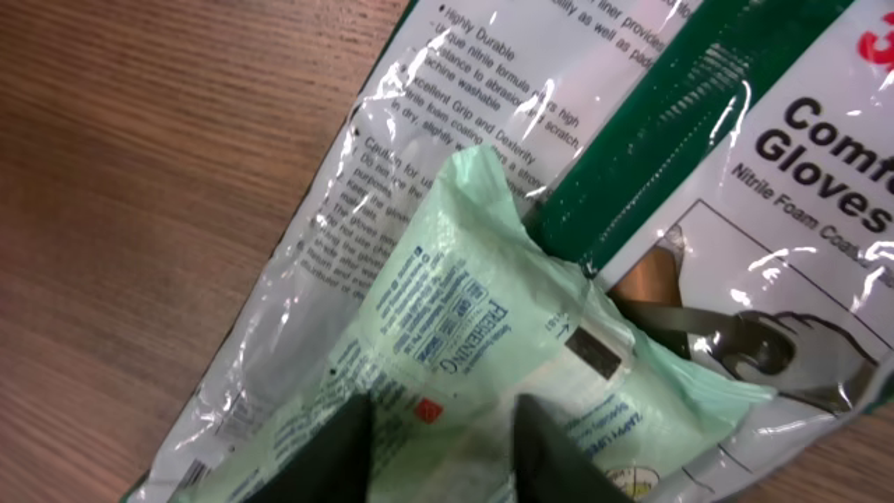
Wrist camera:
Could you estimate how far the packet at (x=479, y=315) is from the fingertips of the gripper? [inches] 1.0
